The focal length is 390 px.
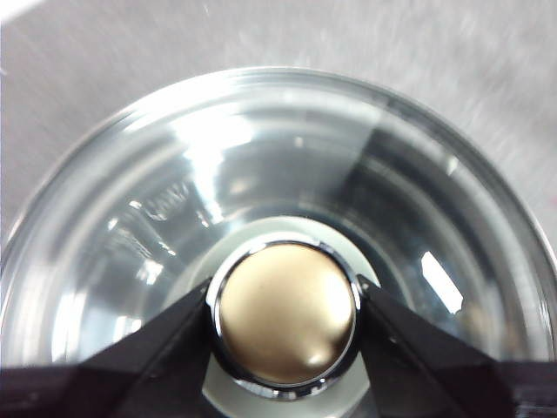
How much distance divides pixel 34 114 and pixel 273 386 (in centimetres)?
40.1

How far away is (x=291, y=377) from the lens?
3.72 inches

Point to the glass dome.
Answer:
[260, 165]

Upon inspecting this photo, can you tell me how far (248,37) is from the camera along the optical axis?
42.7 centimetres

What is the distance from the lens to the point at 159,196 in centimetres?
22.2

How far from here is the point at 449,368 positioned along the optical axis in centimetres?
7.3

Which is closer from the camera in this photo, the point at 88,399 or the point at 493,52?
the point at 88,399

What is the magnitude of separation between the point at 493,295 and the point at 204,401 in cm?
14.4

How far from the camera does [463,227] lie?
0.20m

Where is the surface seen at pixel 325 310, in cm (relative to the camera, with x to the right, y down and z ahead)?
(1.0, 2.5, 9.9)

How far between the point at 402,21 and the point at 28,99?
39.9cm

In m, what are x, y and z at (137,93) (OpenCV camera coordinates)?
(-0.146, -0.116, 0.395)

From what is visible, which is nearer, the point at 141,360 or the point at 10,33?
the point at 141,360

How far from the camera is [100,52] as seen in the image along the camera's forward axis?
413mm

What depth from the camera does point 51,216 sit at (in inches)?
7.58

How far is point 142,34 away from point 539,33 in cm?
43.2

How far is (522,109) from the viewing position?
398mm

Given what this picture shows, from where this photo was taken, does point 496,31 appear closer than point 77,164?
No
